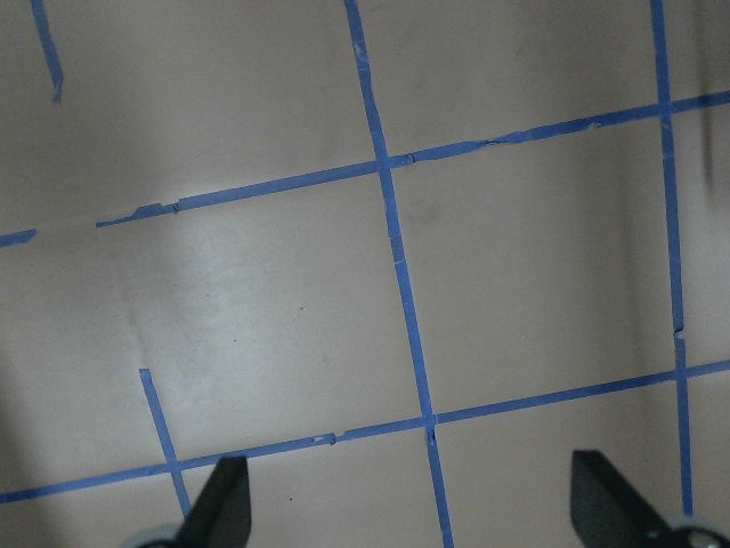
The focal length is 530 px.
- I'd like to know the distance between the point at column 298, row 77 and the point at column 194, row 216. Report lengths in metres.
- Just about 0.145 metres.
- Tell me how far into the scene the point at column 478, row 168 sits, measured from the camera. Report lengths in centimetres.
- I'd estimate 44.4 centimetres.
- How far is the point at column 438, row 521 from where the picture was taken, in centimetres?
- It's roughly 51.7 centimetres from the lens.
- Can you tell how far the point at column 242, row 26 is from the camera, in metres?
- Somewhere near 0.417 metres.
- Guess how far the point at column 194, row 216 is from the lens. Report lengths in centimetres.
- It's 44.9 centimetres away.
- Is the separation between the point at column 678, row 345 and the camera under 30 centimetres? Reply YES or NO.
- NO
